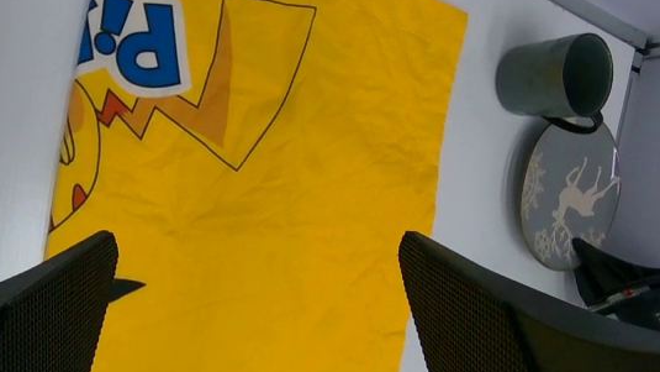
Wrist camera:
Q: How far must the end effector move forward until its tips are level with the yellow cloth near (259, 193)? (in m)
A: Still 0.197 meters.
